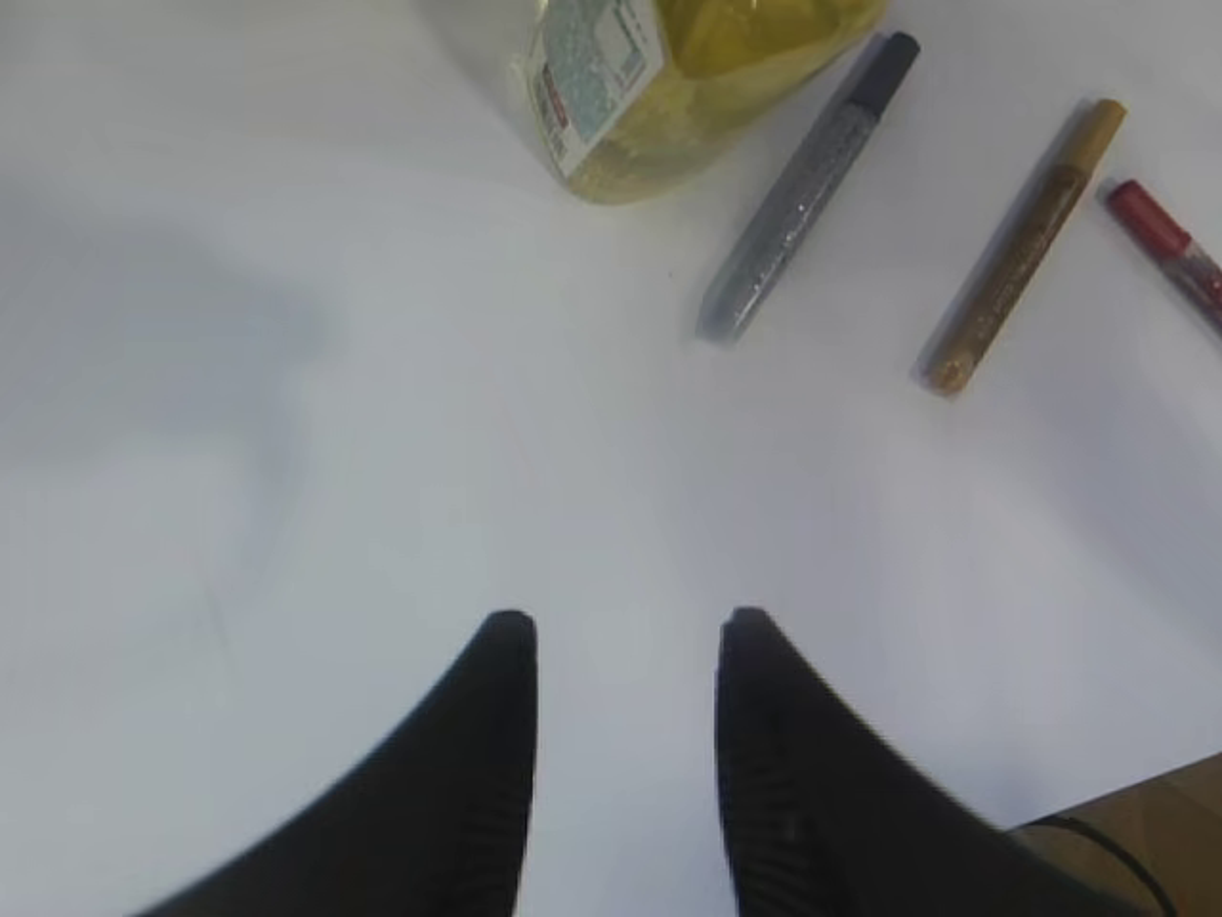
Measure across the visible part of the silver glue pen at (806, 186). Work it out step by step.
True span ≈ 1.9 cm
Endpoints: (783, 171), (828, 200)
Span in the image = √((828 − 783)² + (200 − 171)²) = 54 px
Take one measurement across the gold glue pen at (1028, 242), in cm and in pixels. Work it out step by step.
True span ≈ 13.1 cm
Endpoints: (935, 391), (1117, 103)
Span in the image = √((1117 − 935)² + (391 − 103)²) = 341 px
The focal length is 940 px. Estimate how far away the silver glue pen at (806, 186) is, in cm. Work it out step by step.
Depth = focal length × true span / span in the image = 940 × 1.9 / 54 = 33.1 cm
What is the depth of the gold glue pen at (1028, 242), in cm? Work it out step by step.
Depth = focal length × true span / span in the image = 940 × 13.1 / 341 = 36.1 cm
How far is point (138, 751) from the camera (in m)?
0.284
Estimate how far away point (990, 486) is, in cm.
35.3
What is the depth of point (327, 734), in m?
0.297
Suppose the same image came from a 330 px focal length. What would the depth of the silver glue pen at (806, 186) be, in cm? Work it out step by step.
Depth = focal length × true span / span in the image = 330 × 1.9 / 54 = 11.6 cm
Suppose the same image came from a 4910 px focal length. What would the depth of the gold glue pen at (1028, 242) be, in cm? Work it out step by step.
Depth = focal length × true span / span in the image = 4910 × 13.1 / 341 = 188.6 cm
